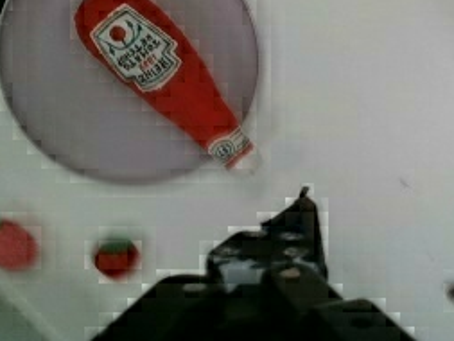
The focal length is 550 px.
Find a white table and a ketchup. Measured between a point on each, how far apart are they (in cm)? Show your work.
White table: pixel (436, 72), depth ≈ 53.3 cm
Ketchup: pixel (167, 87), depth ≈ 49.0 cm
Difference across the image ≈ 25.0 cm
Depth difference = 53.3 - 49.0 = 4.3 cm
Total distance = sqrt(difference across the image^2 + depth difference^2) = sqrt(25.0^2 + 4.3^2) = 25.4 cm
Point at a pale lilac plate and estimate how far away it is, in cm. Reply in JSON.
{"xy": [60, 117], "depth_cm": 52.8}
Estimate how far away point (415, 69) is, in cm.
53.2
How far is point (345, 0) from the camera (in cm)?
52.8
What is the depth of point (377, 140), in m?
0.54
